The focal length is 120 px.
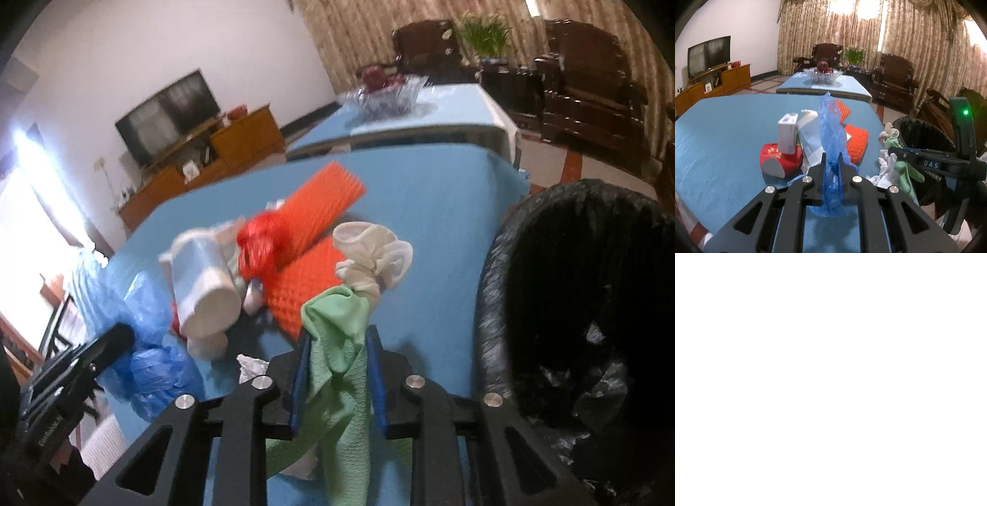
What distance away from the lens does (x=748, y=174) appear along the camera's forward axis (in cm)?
19.0

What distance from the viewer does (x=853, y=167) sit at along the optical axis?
3.78 inches

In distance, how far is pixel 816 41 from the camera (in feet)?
8.356

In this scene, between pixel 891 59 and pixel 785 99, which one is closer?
pixel 785 99

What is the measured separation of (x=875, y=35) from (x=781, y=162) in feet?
9.679

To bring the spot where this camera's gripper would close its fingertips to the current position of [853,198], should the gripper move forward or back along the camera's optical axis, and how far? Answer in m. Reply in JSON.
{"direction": "back", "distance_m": 0.067}

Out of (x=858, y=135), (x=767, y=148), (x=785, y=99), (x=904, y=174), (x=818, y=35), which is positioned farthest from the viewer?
(x=818, y=35)

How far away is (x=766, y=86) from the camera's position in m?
2.335

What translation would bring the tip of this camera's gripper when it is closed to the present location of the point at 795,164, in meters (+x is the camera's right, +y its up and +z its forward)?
(-0.067, -0.032, 0.075)

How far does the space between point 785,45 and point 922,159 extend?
13.425ft

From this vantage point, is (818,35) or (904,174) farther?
(818,35)

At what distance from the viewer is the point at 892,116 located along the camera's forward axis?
163.4 cm

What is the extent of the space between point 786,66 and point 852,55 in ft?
7.656

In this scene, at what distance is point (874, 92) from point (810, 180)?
82.28 inches

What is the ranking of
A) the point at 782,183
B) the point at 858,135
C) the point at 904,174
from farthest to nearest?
the point at 858,135, the point at 782,183, the point at 904,174

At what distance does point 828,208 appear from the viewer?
9.1cm

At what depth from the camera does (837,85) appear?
2.559ft

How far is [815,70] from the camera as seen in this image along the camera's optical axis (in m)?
0.756

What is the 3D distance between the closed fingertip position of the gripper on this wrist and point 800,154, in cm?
11.3

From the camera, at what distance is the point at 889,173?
18.0 cm

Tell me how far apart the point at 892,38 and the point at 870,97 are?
2.386 m

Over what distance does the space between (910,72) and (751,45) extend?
12.952 feet

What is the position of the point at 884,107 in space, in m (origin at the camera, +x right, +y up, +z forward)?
(0.880, 0.331, 1.860)

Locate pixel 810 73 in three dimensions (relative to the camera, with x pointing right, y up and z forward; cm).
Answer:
(-13.5, 34.5, 70.5)

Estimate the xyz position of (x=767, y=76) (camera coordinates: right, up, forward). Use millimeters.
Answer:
(-2017, 1623, 3141)

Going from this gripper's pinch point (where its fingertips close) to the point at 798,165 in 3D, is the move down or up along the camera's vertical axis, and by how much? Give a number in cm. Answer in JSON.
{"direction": "down", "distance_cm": 3.6}

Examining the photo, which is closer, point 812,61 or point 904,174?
point 904,174
